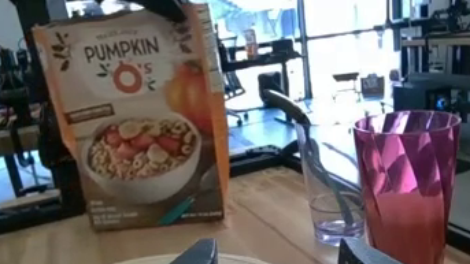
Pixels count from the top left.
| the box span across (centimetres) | 21.8 |
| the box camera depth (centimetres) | 55.9 |
